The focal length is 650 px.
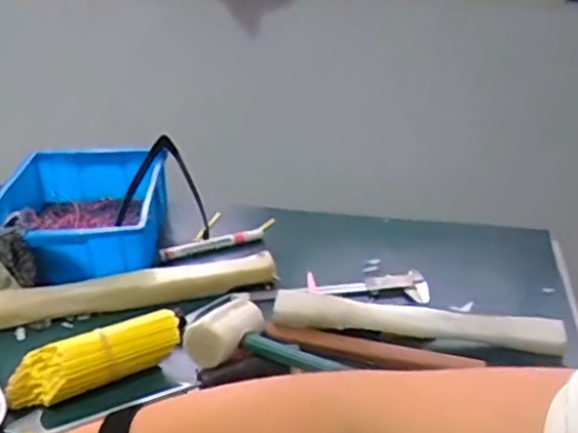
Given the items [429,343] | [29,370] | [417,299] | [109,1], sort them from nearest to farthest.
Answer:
1. [29,370]
2. [429,343]
3. [417,299]
4. [109,1]

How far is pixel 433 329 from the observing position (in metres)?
0.68

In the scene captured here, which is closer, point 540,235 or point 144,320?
point 144,320

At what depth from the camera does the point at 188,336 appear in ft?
2.03

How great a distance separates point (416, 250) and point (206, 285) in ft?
0.97

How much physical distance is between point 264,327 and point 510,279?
34.1 centimetres

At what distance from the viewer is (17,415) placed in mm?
599

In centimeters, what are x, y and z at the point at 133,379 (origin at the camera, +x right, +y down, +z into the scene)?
(-15.1, 15.9, 63.9)

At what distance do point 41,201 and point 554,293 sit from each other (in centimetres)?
74.5

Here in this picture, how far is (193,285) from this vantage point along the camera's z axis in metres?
0.78

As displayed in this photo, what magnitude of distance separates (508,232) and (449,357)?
0.34 meters

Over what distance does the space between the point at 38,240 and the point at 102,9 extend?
0.96m

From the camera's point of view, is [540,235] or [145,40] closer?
[540,235]

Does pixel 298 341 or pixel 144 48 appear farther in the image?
pixel 144 48

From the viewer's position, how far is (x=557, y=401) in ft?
0.90

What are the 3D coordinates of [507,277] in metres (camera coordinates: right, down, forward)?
(0.278, 0.078, 0.810)

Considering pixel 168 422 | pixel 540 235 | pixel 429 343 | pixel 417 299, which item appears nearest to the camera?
pixel 168 422

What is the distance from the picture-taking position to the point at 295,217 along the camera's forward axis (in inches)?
37.15

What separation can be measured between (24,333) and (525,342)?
1.740ft

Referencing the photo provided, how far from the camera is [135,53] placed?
167.4 cm

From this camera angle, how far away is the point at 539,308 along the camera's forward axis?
2.614 ft

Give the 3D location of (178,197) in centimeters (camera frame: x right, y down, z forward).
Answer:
(-18.1, -3.1, 106.7)

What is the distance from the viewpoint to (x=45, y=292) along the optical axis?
73.7 cm
